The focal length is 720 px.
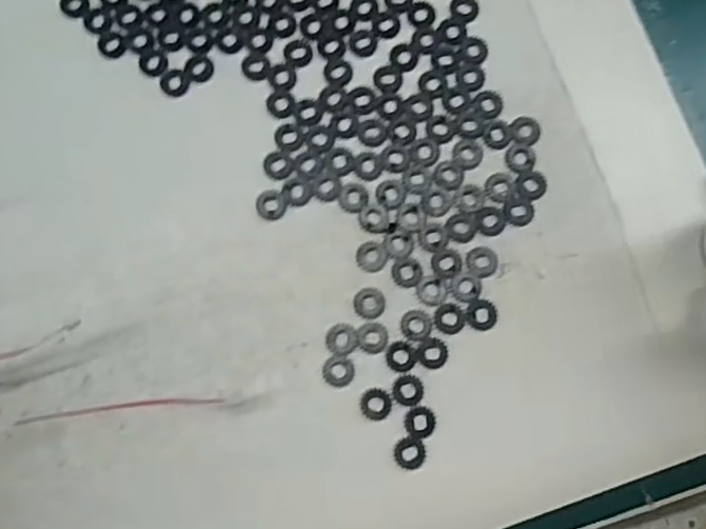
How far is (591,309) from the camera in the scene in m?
0.242

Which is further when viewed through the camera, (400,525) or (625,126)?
(625,126)

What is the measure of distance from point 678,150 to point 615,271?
49mm

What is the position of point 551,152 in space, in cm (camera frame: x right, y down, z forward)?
(7.0, -3.9, 25.1)

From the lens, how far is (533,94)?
25.5cm

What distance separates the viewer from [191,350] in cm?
24.0

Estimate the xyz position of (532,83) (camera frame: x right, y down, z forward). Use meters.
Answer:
(0.064, -0.065, 0.256)

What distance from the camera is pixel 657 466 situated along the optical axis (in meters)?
0.233

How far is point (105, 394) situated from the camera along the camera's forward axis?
0.781 feet

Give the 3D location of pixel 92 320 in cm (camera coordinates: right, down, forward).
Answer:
(-8.8, 1.9, 24.1)

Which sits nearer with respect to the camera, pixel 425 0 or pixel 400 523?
pixel 400 523

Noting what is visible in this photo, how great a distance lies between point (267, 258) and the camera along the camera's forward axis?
24.6 cm

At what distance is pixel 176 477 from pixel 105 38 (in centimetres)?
15.7

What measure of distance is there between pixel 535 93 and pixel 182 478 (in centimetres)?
17.9

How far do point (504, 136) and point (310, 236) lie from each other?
3.01 inches

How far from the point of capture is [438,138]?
9.90 inches

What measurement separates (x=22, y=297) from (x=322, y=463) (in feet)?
0.383

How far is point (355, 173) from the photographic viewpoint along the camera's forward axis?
0.249 meters

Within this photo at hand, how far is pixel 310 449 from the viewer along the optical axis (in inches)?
9.16

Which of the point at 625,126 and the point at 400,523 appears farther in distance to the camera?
the point at 625,126

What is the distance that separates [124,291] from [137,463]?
0.057m
